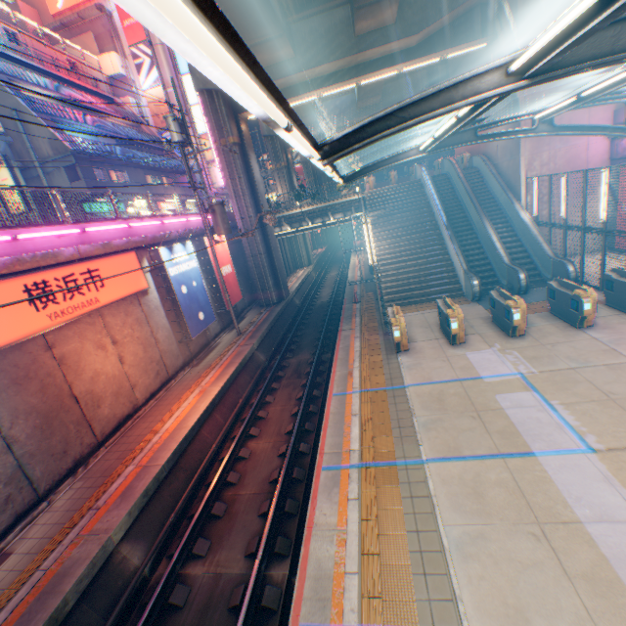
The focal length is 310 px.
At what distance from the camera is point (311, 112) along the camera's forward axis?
27641 mm

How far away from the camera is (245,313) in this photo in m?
22.2

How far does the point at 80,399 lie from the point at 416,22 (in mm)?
22481

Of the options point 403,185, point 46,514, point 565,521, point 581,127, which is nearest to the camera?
point 565,521

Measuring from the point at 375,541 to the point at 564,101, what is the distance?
40.6 feet

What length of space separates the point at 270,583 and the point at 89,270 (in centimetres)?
1047

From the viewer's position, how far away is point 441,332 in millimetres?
12719

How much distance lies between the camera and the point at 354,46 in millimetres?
16750

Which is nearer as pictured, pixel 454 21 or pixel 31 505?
pixel 31 505

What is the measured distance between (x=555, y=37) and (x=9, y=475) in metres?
13.1

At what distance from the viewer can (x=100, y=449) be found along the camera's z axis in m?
9.90

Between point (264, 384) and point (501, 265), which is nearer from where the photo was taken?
point (264, 384)

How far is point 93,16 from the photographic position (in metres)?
36.4

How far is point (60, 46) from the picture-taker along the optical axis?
36969mm

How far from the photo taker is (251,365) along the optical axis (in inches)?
608

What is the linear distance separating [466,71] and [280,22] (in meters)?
15.4

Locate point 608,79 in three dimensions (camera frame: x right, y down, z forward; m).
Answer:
(7.02, -5.54, 7.43)

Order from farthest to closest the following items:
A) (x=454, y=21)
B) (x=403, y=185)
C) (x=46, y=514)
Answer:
(x=403, y=185) → (x=454, y=21) → (x=46, y=514)

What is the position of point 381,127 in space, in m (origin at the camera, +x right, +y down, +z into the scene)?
(1.07, -2.87, 4.85)

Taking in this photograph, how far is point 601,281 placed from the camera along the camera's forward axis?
12766 mm

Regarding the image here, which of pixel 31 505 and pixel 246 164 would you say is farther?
pixel 246 164

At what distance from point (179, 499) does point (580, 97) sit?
15173mm

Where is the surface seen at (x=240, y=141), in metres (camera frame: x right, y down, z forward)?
(-4.73, -11.14, 20.31)
